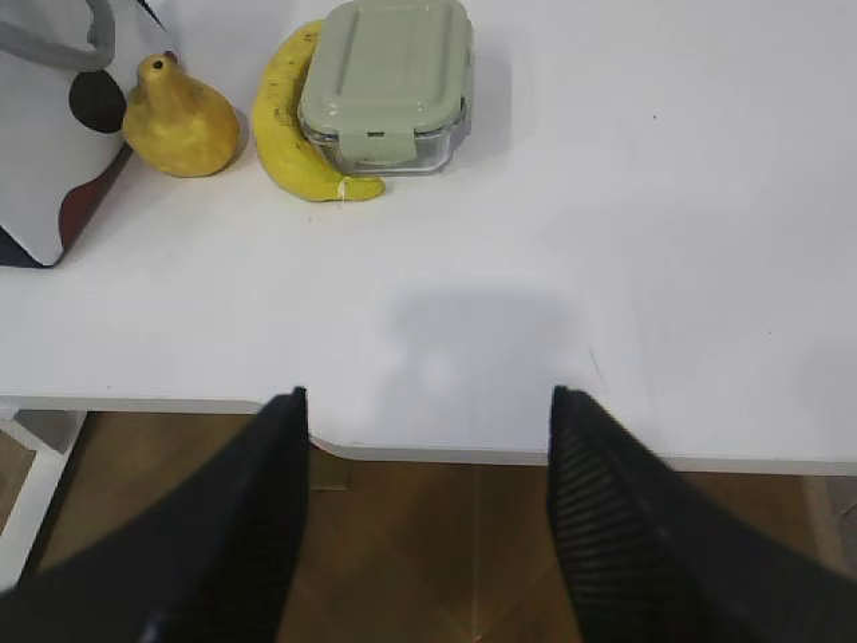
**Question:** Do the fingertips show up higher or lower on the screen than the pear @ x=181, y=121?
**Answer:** Lower

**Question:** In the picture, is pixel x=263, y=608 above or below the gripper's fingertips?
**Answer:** Below

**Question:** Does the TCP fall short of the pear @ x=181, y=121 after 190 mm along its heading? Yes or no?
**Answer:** Yes

